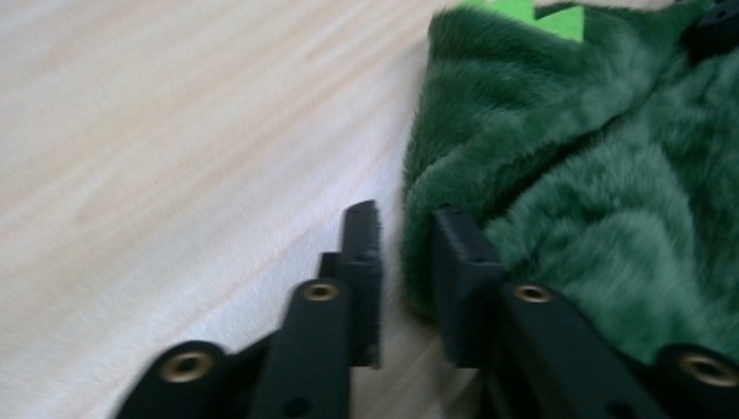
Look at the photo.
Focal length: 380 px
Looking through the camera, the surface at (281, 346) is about 5.9 centimeters away.
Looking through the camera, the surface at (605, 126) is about 10.2 centimeters away.
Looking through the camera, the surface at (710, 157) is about 9.9 centimeters away.
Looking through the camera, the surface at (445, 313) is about 8.0 centimeters away.
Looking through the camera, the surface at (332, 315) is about 6.6 centimeters away.
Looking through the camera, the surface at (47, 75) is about 14.3 centimeters away.
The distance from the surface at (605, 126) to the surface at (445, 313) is 6.9 centimeters.
